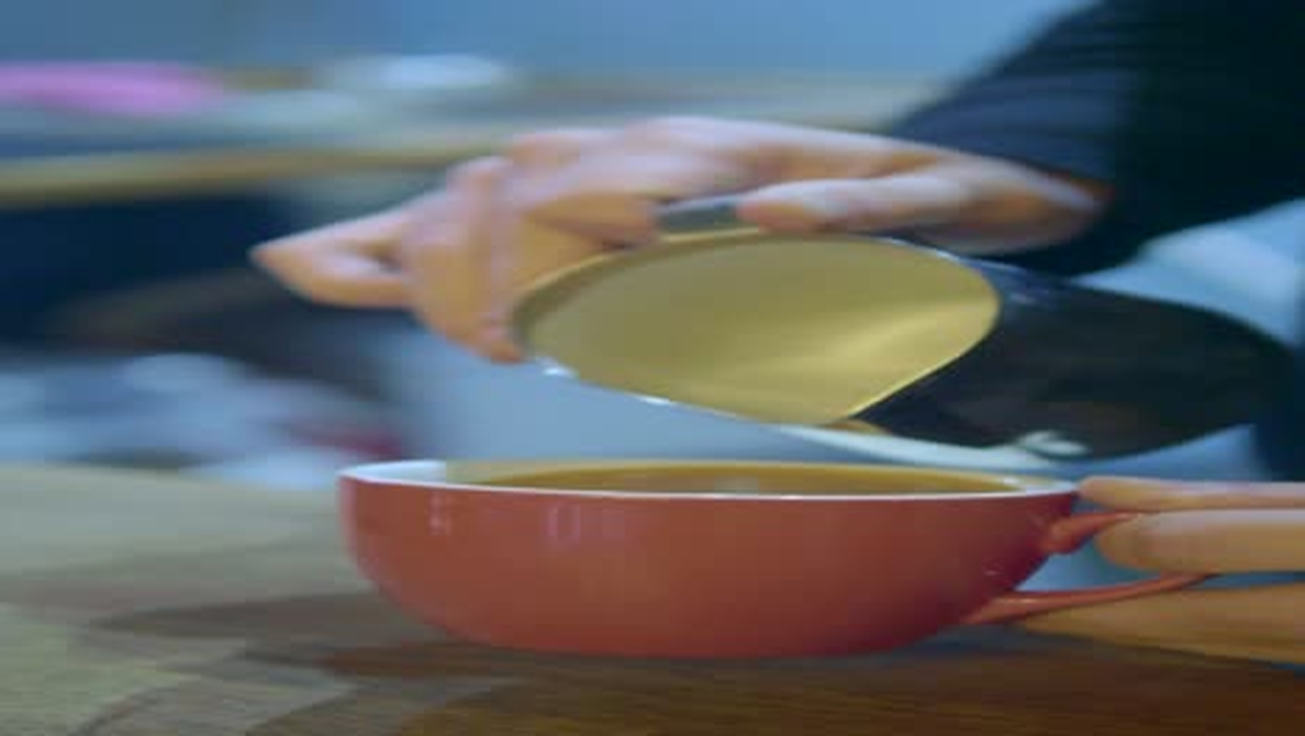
Judging from the image, the bowl rim is about 0.113 metres long.
The longest side of the bowl handle is approximately 0.036 metres.
The longest side of the red ceramic dish is approximately 0.118 metres.
The range from the camera to the bowl handle is 0.454 metres.
